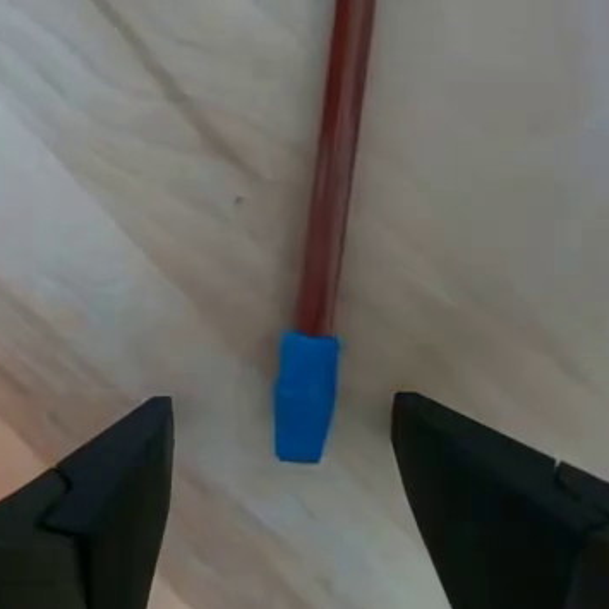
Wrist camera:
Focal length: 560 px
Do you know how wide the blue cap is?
0.012 m
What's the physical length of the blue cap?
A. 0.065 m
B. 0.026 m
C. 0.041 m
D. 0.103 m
B
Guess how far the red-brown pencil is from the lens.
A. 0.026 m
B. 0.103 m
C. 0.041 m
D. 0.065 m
B
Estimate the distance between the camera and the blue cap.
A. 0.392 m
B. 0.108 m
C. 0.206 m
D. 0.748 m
B
